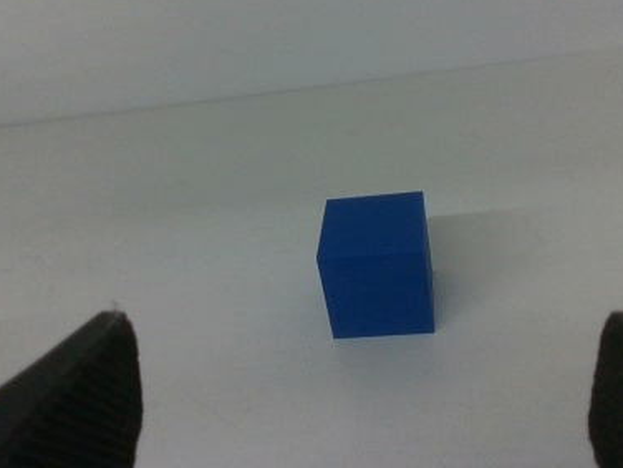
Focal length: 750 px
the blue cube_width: 5.0 centimetres.
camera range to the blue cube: 33.6 centimetres.
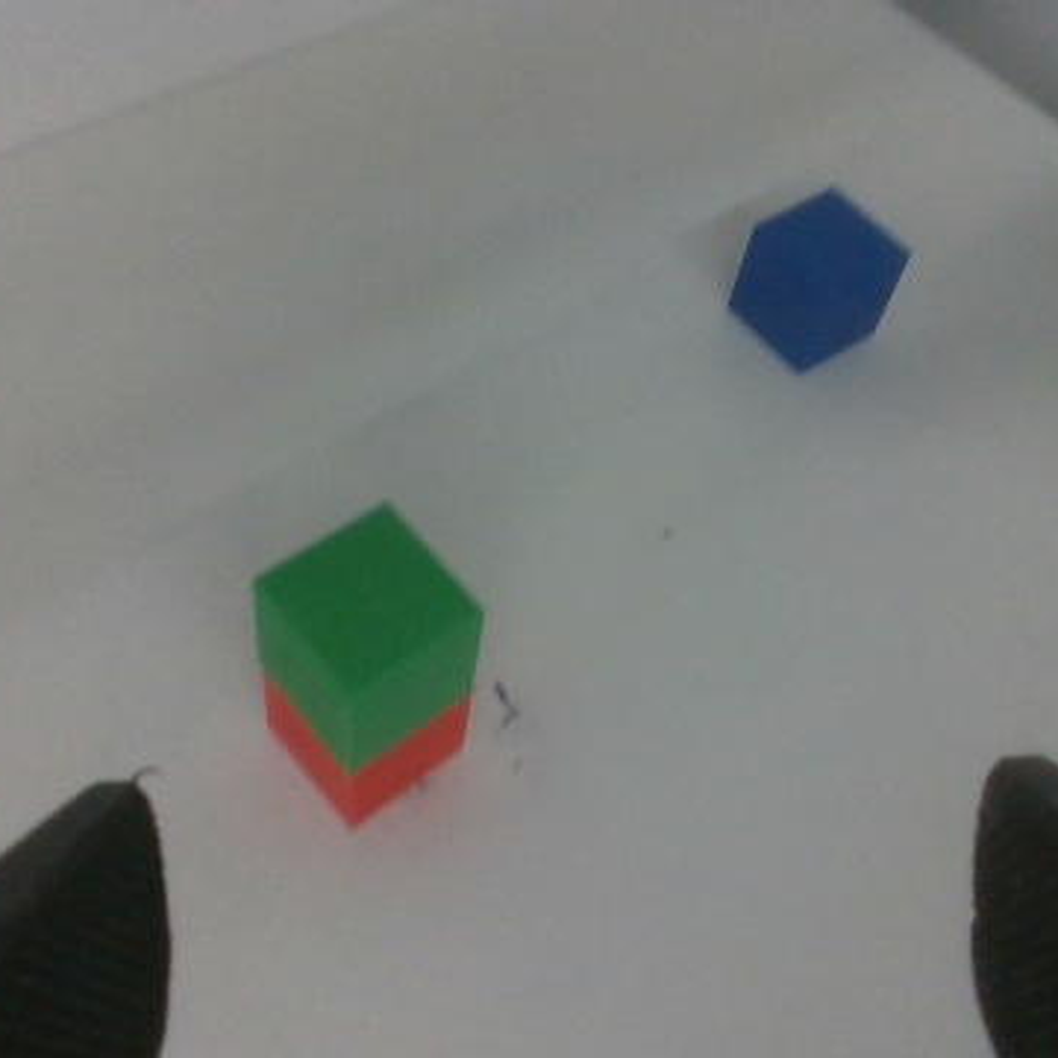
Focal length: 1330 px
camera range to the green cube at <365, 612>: 40.2 centimetres.
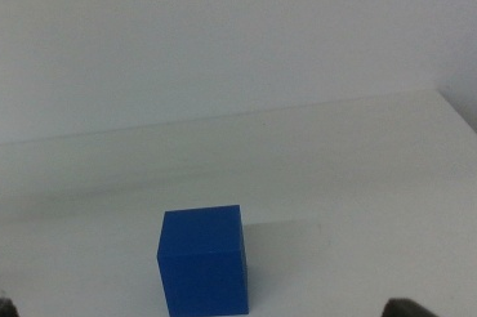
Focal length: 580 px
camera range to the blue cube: 33.4 centimetres.
